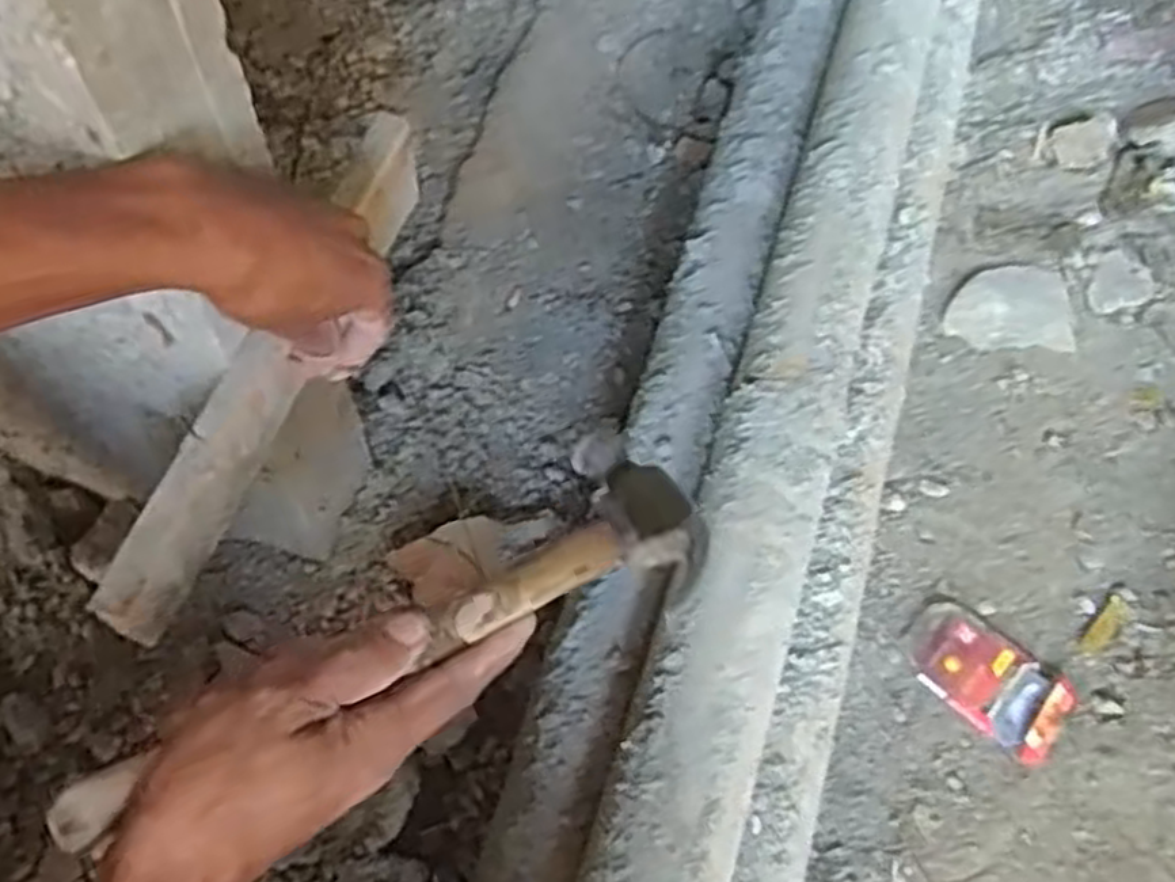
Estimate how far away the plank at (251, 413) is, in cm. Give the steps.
Edges: (411, 138), (117, 633)
Actual span ~ 31.1 cm
Span in the image = sqrt((411 - 117)**2 + (633 - 138)**2) = 576 px
Focal length ~ 980 px
Depth = focal length * actual span / span in the image = 980 * 31.1 / 576 = 52.9 cm
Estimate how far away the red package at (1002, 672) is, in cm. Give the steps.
Edges: (909, 626), (1060, 731)
Actual span ~ 14.4 cm
Span in the image = sqrt((1060 - 909)**2 + (731 - 626)**2) = 184 px
Depth = focal length * actual span / span in the image = 980 * 14.4 / 184 = 76.7 cm
